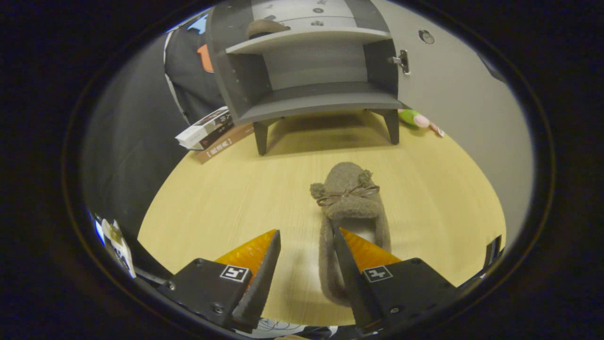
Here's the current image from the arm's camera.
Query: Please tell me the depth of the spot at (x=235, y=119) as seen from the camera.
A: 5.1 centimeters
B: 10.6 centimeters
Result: B
